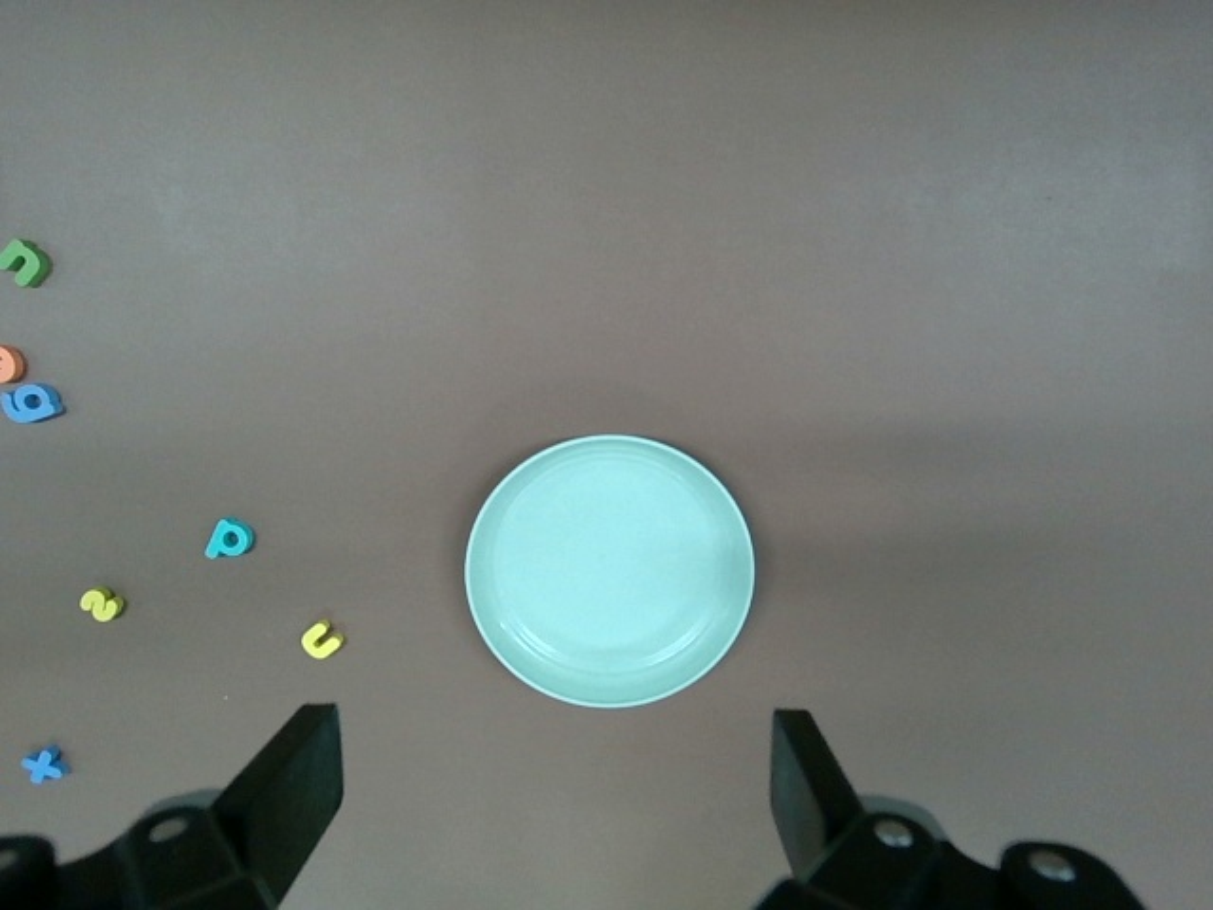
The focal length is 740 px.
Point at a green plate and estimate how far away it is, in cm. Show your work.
Pixel: (611, 569)
Endpoints: (465, 571), (755, 571)
Apparent size = 755 - 465 = 290 px
Physical size ≈ 20.0 cm
Distance = focal length × physical size / apparent size = 740 × 20.0 / 290 = 51.0 cm
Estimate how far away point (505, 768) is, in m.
0.560
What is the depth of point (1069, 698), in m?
0.548
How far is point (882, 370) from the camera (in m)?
0.498
